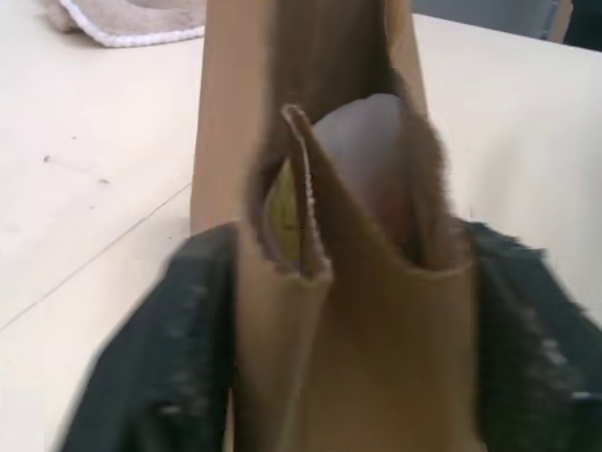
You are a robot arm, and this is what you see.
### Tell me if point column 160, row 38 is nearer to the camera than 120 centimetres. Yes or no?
yes

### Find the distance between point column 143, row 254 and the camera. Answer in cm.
About 26.7 centimetres.

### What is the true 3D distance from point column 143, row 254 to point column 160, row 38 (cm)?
I'd say 28.9 centimetres.

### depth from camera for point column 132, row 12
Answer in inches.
It's roughly 19.2 inches from the lens.

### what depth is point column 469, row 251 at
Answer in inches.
Roughly 2.9 inches from the viewpoint.

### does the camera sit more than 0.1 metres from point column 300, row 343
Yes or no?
no

